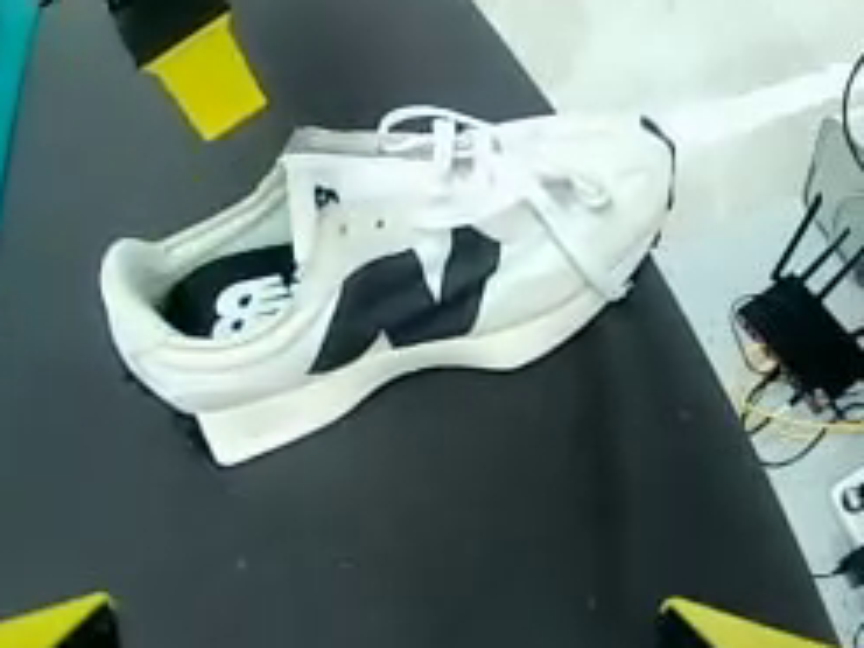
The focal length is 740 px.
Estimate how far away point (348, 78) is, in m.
0.50
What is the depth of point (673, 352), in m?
0.34
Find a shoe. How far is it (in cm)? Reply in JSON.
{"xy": [435, 239], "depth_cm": 32.4}
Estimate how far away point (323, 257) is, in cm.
30.9
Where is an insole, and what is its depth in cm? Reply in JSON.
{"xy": [239, 292], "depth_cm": 36.6}
